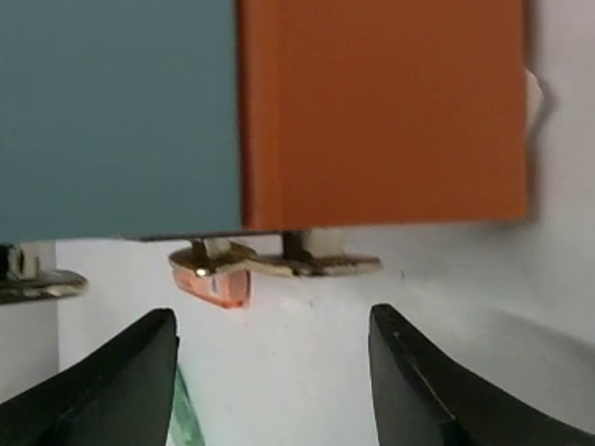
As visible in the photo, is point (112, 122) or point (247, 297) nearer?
point (112, 122)

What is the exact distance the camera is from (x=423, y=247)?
7.70 inches

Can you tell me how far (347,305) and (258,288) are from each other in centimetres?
7.7

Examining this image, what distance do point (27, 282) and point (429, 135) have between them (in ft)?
0.286

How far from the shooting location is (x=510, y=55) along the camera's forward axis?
14.8 cm

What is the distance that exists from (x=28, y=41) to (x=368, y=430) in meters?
0.171

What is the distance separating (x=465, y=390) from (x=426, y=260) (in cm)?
10.4

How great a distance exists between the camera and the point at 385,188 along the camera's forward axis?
13.2 cm

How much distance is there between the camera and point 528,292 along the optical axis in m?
0.160

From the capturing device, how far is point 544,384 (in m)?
0.156

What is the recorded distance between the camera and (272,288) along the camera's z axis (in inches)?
11.36

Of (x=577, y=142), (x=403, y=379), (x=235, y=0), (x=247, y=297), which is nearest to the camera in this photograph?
(x=403, y=379)

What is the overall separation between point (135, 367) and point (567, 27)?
0.119 meters

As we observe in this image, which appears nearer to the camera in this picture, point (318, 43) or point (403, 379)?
point (403, 379)

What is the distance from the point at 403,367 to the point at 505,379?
78 millimetres

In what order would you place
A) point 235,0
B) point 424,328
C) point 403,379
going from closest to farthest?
point 403,379 → point 235,0 → point 424,328

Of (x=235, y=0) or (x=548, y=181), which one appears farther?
(x=548, y=181)

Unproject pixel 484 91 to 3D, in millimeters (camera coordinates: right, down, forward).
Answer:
(41, -29, 145)

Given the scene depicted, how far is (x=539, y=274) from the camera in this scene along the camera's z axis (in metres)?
0.156

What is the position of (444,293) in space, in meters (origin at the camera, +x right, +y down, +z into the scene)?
(0.043, 0.020, 0.188)

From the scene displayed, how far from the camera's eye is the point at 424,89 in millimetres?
137

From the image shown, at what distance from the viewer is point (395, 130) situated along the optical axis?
13.3 cm

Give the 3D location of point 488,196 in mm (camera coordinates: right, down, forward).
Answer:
(43, -6, 146)
